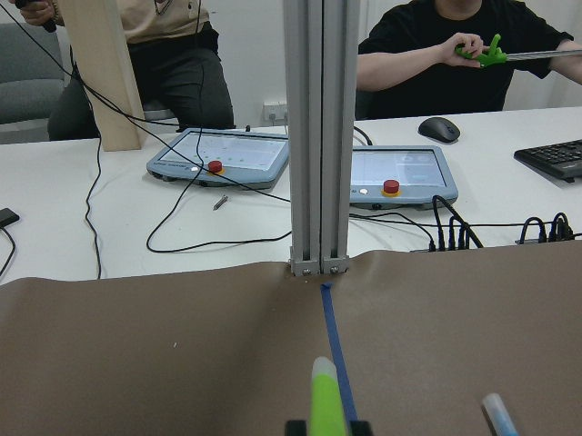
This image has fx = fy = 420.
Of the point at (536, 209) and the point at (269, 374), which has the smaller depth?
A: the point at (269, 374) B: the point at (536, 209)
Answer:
A: the point at (269, 374)
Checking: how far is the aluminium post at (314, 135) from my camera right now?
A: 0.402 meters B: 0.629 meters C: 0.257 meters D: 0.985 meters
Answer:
A: 0.402 meters
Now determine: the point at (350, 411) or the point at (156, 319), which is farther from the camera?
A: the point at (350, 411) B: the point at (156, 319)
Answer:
B: the point at (156, 319)
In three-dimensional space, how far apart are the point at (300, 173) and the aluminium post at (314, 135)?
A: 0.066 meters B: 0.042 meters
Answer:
B: 0.042 meters
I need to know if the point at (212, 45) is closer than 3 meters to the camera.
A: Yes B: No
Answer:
A: Yes
